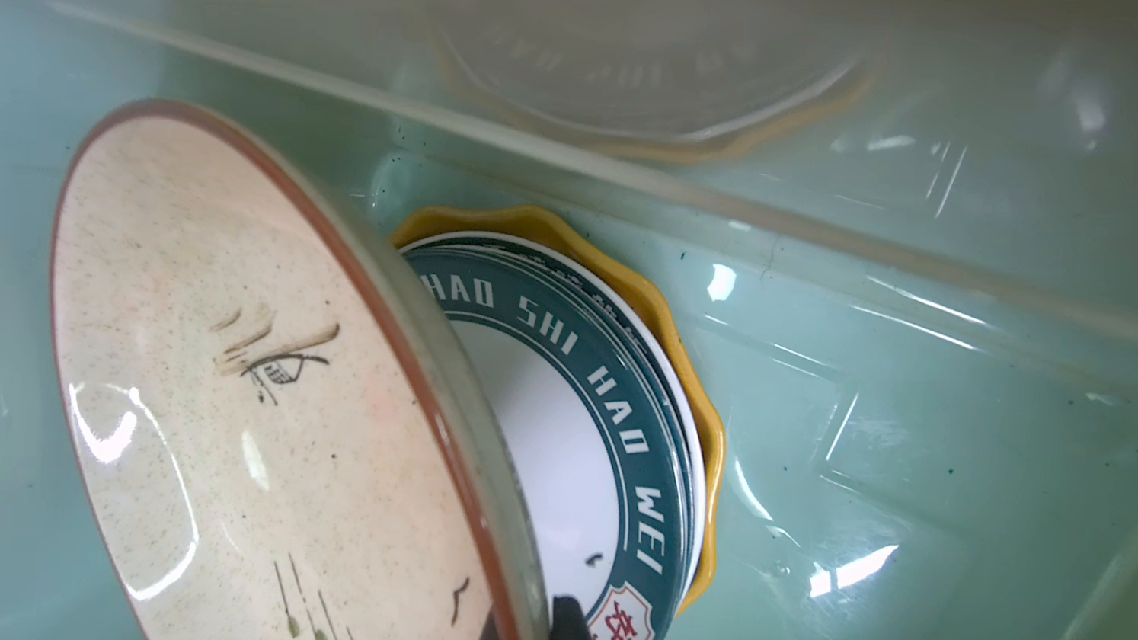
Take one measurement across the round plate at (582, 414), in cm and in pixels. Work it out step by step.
Real size ≈ 13.3 cm
Edges: (506, 257), (665, 631)
Size in pixels = sqrt((665 - 506)^2 + (631 - 257)^2) = 406 px
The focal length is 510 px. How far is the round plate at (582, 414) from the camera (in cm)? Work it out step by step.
Depth = focal length * real size / size in pixels = 510 * 13.3 / 406 = 16.7 cm
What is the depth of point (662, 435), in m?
0.16
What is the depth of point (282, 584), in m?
0.16
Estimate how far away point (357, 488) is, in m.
0.13
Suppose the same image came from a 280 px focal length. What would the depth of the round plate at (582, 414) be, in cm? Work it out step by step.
Depth = focal length * real size / size in pixels = 280 * 13.3 / 406 = 9.2 cm
